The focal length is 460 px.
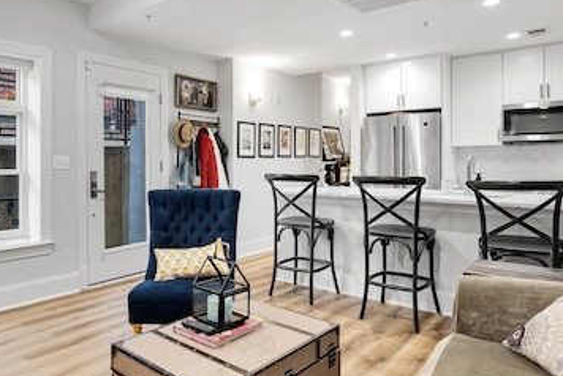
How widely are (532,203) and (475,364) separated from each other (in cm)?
186

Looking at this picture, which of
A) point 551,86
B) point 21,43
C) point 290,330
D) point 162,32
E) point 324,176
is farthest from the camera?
point 324,176

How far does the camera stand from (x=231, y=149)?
546 cm

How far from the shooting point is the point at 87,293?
3.89 m

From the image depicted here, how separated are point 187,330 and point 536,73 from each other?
4.91 m

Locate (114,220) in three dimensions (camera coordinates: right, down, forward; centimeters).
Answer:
(-165, 32, 434)

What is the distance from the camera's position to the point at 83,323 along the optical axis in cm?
317

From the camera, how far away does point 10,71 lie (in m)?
3.56

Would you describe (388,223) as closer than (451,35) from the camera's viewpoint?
Yes

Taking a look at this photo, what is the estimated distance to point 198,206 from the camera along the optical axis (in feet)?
10.0

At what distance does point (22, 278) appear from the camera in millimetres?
3493

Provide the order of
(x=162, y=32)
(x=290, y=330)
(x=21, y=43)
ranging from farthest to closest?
(x=162, y=32) → (x=21, y=43) → (x=290, y=330)

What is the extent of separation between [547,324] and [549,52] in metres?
4.30

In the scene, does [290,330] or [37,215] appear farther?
[37,215]

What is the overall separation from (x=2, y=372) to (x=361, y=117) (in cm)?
479

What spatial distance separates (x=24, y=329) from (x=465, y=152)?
5.00 m

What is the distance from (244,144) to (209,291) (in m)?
4.01

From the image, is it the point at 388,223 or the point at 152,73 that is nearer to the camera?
the point at 388,223

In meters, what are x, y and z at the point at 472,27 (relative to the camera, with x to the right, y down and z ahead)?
(1.71, -1.47, 4.44)

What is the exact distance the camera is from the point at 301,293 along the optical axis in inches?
158

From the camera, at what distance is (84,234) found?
3.97 meters

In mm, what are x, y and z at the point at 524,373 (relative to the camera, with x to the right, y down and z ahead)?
(764, 595, 1610)

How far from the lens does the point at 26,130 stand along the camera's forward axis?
11.9ft
